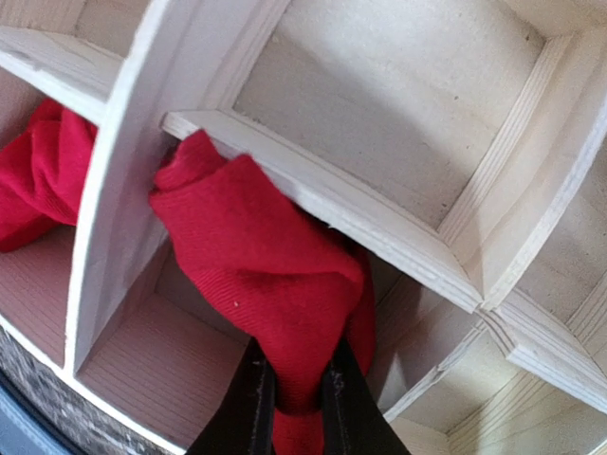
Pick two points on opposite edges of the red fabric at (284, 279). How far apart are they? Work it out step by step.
Real span: about 3.1 cm
Edge pixels: (221, 312), (352, 245)
Apparent span = sqrt((352 - 221)^2 + (312 - 245)^2) = 147 px
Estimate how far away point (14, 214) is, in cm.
7.5
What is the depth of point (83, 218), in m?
0.049
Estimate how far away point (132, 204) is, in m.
0.061
